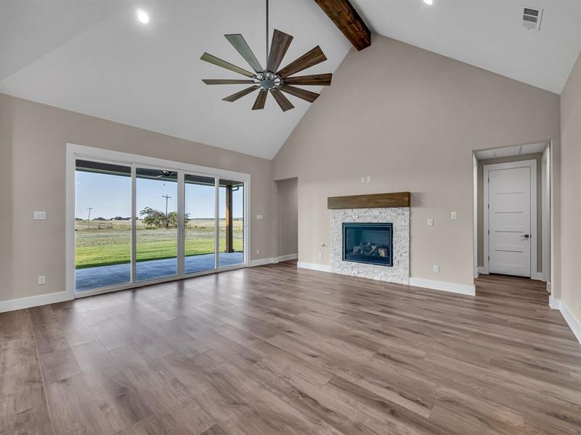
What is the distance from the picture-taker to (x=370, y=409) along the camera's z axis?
5.74 ft

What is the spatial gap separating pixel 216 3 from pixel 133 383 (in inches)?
187

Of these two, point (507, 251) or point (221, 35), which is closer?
point (221, 35)

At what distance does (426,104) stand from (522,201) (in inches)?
120

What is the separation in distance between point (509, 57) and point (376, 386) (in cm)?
437

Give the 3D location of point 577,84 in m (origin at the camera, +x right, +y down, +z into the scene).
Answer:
(3.14, -1.46, 2.86)

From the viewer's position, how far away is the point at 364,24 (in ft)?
16.6

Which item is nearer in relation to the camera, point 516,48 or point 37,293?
point 516,48

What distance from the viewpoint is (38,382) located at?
208cm

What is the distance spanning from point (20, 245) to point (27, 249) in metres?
0.10

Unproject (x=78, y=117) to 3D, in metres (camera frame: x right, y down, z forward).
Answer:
(-3.48, -1.65, 4.29)

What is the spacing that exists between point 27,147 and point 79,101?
101cm

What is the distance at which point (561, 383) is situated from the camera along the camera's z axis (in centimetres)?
201

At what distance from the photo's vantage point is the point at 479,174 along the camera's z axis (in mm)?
5969

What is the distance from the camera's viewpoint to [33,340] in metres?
2.83

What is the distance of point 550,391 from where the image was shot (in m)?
1.92

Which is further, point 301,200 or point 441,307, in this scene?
point 301,200

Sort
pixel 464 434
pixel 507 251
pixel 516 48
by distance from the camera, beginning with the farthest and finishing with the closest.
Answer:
pixel 507 251 → pixel 516 48 → pixel 464 434

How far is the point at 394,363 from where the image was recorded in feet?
7.57

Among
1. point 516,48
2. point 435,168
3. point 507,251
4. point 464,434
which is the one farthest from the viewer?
point 507,251

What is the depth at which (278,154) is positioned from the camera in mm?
7504

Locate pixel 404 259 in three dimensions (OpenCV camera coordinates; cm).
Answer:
(221, 83, 509)

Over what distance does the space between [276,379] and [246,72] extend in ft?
10.3
